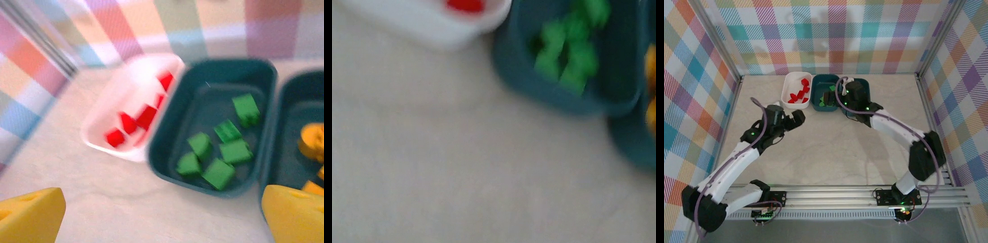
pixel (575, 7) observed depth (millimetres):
439
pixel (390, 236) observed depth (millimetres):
272
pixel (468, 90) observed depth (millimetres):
344
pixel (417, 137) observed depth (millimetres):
307
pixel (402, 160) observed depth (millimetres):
294
